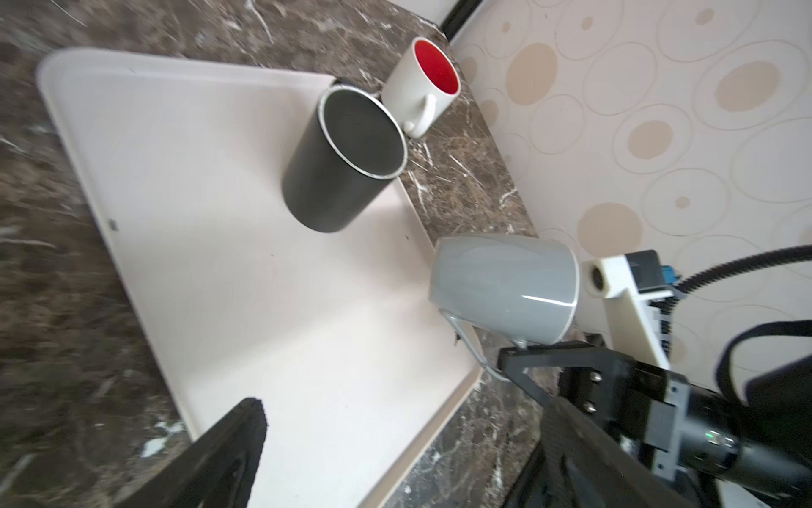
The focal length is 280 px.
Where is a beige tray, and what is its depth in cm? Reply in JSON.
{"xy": [198, 229], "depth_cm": 21.8}
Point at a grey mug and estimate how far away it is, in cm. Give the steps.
Pixel: (506, 286)
Opposite edges: (429, 297), (573, 316)
Size in the image = √((573 − 429)² + (316 − 297)²) = 145 px
Physical size ≈ 10.3 cm
Distance = focal length × physical size / size in the image = 280 × 10.3 / 145 = 19.9 cm
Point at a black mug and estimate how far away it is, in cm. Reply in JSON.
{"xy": [343, 162], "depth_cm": 20.0}
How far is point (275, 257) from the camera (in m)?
0.246
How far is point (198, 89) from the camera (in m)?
0.253
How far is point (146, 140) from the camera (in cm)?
21.6
